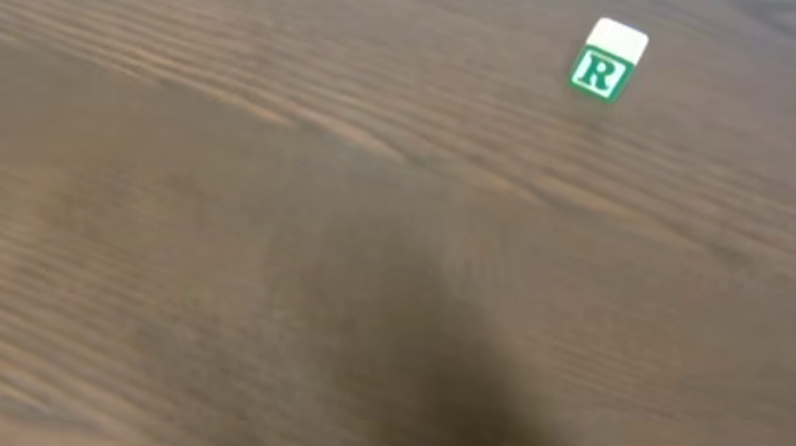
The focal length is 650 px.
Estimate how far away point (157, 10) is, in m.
0.386
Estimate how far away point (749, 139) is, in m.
0.371
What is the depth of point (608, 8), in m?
0.433
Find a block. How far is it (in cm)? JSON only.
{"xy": [610, 54], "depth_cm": 36.0}
